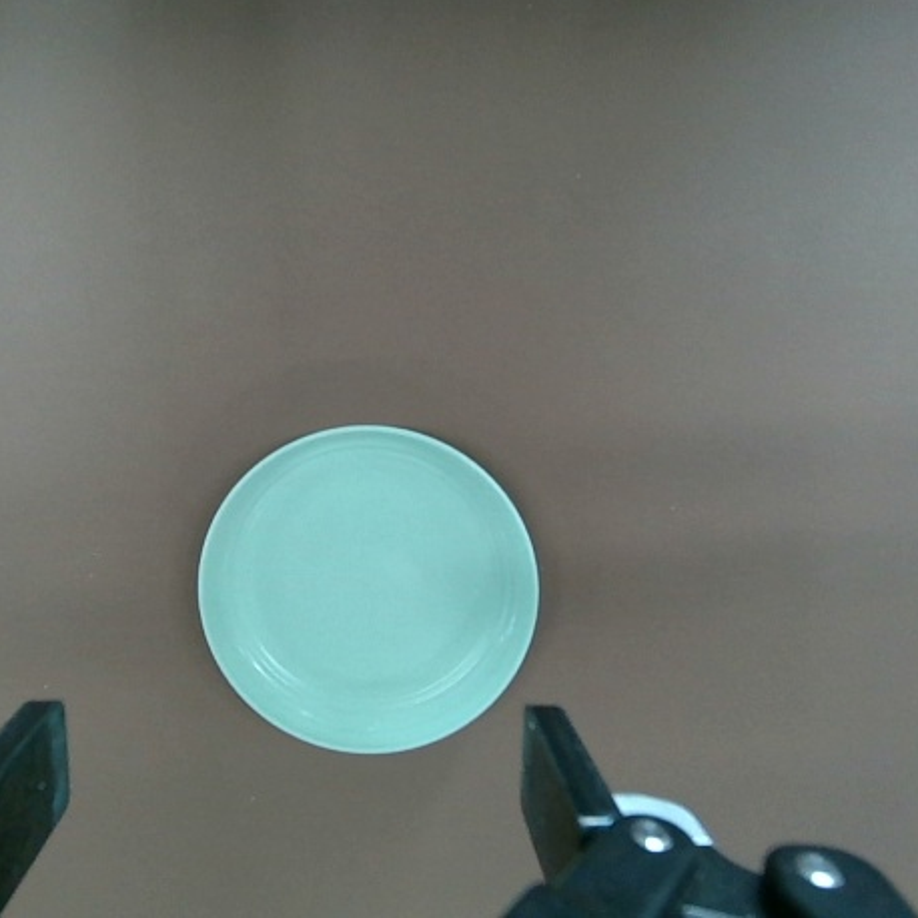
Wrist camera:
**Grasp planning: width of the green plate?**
200 mm, roughly.

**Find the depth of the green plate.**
Close to 473 mm.

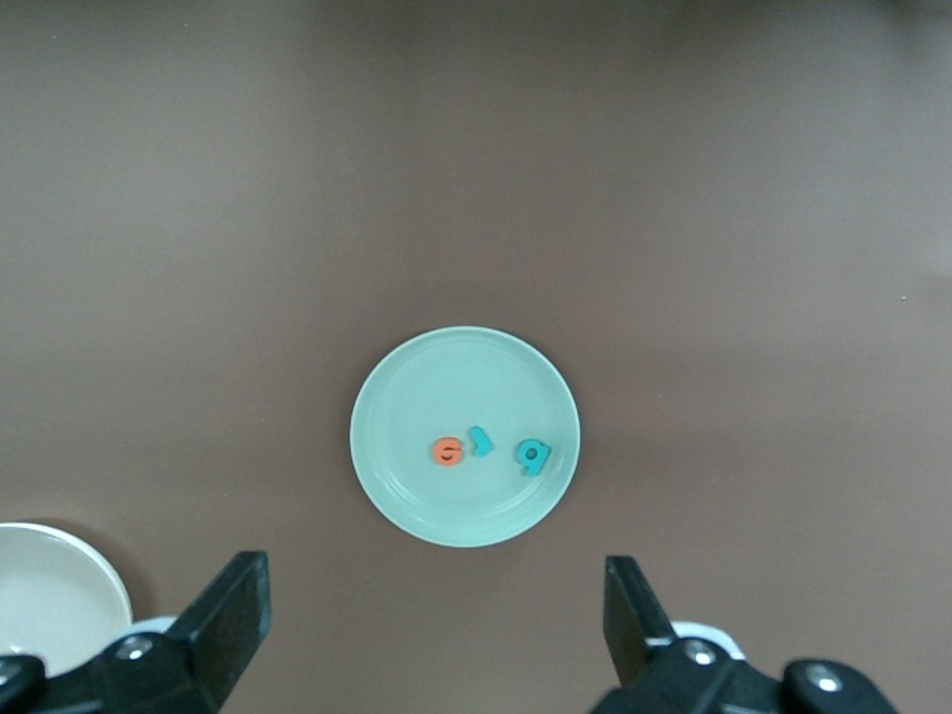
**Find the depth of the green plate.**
Close to 510 mm.

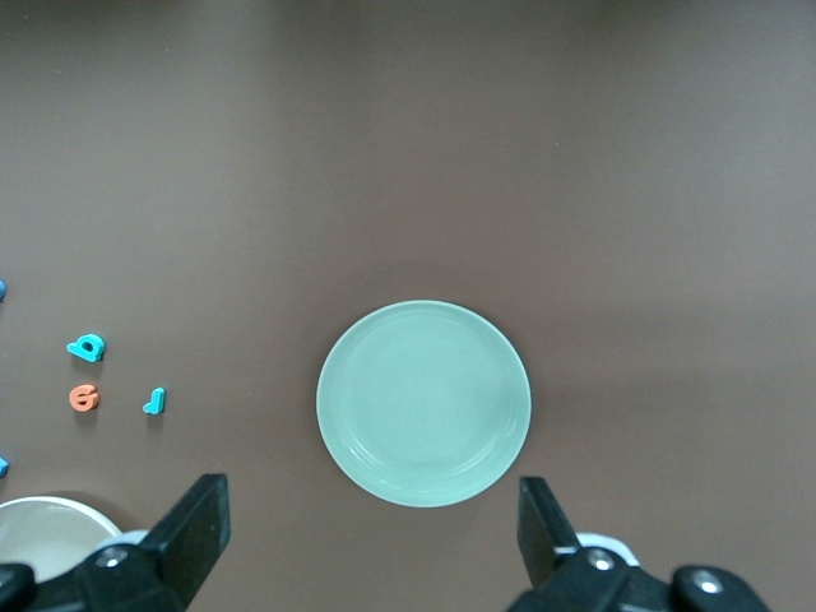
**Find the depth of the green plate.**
Close to 476 mm.

